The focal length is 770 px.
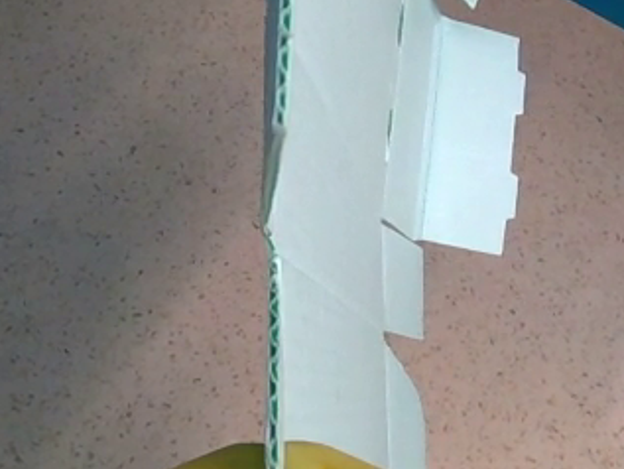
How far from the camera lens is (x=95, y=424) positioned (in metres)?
0.404

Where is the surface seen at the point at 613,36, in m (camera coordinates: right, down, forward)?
(0.268, -0.177, 0.693)

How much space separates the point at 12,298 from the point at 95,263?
0.170ft

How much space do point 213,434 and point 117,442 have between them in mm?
51

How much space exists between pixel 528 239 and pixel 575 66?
20.1 centimetres

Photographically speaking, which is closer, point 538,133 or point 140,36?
point 140,36

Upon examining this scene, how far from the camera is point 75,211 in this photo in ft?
1.537

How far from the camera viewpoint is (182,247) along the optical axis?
0.474 metres

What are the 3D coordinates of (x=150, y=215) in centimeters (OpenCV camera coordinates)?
(-10.2, -1.2, 48.0)

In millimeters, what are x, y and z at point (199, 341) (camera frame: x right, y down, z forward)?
(-65, 62, 444)

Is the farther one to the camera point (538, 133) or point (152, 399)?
point (538, 133)

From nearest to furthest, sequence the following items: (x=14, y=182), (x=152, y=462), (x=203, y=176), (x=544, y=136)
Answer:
(x=152, y=462) → (x=14, y=182) → (x=203, y=176) → (x=544, y=136)

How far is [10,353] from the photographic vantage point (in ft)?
1.355

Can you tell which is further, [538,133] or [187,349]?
[538,133]

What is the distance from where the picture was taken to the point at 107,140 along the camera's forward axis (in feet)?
1.648

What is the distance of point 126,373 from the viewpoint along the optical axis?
1.388 ft

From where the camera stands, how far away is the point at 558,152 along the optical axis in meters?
0.597

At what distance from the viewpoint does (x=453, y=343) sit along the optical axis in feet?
1.582

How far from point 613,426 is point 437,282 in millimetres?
134

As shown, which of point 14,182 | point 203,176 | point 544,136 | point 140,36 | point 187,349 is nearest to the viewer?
point 187,349

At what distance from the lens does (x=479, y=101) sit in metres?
0.311

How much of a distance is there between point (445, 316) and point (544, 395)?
0.243ft

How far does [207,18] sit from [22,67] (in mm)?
148
